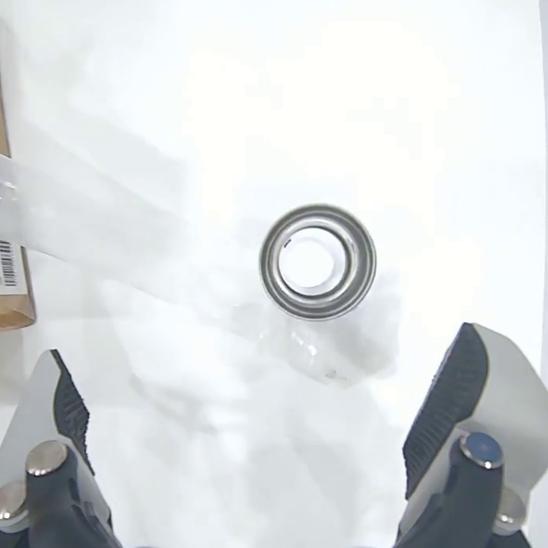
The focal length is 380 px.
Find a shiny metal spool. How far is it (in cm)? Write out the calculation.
Location: (351, 277)
Edge pixels: (276, 304), (359, 221)
Size in pixels = √((359 − 276)² + (304 − 221)²) = 117 px
Actual size ≈ 4.4 cm
Depth = focal length × actual size ÷ size in pixels = 380 × 4.4 ÷ 117 = 14.3 cm
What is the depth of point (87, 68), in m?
0.255
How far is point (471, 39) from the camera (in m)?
0.202
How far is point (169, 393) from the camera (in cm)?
27.3
